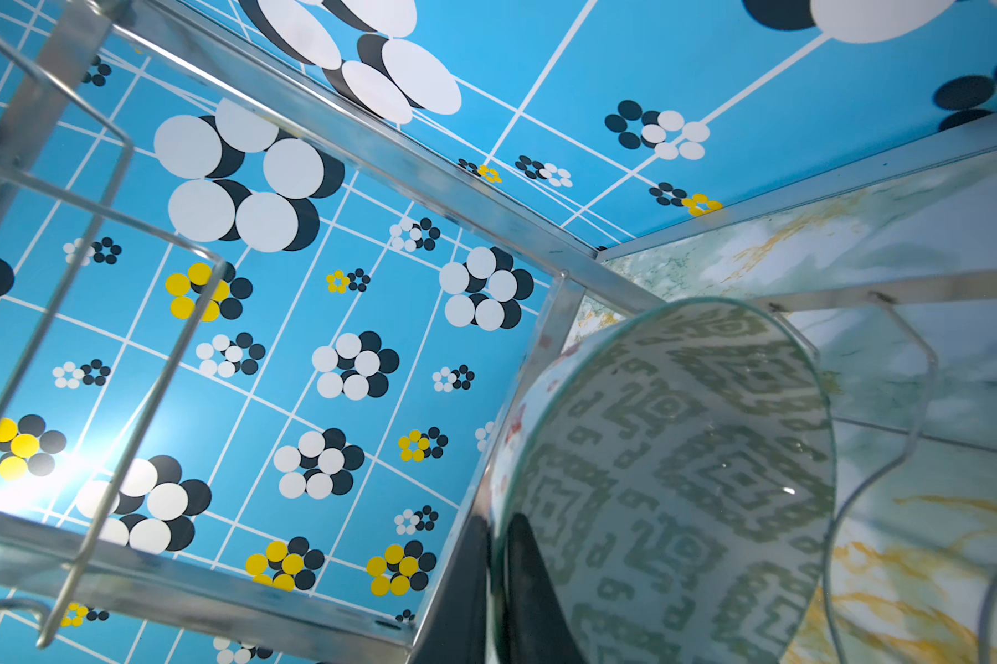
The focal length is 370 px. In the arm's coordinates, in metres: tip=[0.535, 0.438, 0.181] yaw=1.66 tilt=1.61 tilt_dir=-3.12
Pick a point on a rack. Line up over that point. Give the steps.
Rack: pixel (382, 155)
Where the gripper would land: below the picture
Error right in the picture ≈ 0.054 m
Error up in the picture ≈ 0.076 m
Picture right, in the arm's axes = (cos(yaw), sin(yaw)) = (cos(1.66), sin(1.66)) = (-0.089, 0.996)
Picture up, in the arm's axes = (-sin(yaw), cos(yaw)) = (-0.996, -0.089)
Move = error right × picture right + error up × picture up = 0.054 × (-0.089, 0.996) + 0.076 × (-0.996, -0.089) = (-0.081, 0.047) m
New position = tip + move = (0.535, 0.438) + (-0.081, 0.047) = (0.454, 0.485) m
Distance to move = √((-0.081)² + 0.047²) = 0.094 m
Lined up before moving (within 0.02 m)? 0.094 ≥ 0.02, so no
